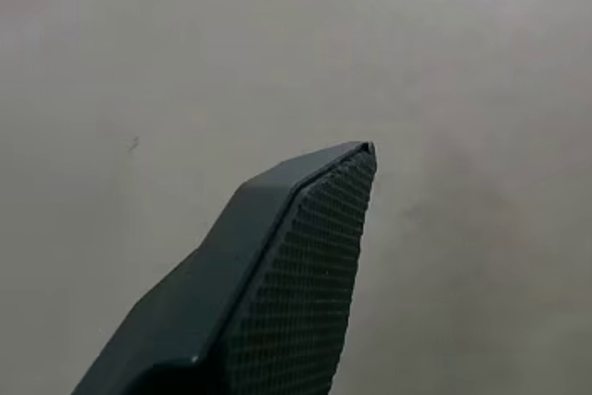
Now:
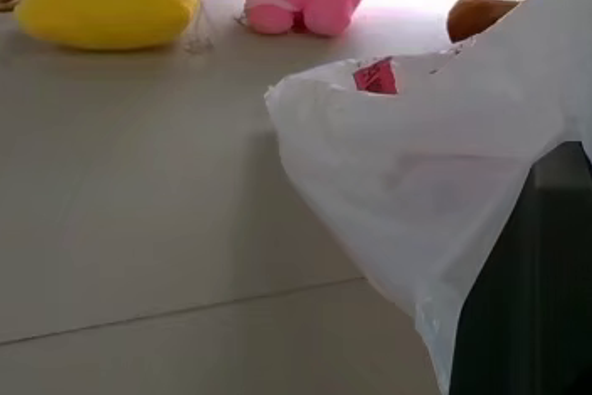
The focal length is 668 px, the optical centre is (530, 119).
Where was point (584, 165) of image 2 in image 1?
on the gripper
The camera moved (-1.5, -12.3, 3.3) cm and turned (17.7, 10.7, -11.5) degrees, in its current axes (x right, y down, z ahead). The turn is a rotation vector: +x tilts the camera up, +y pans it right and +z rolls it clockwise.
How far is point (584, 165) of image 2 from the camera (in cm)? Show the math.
Same point in image 1: it moves with the camera, so can't triangulate
Estimated depth ≈ 8.6 cm
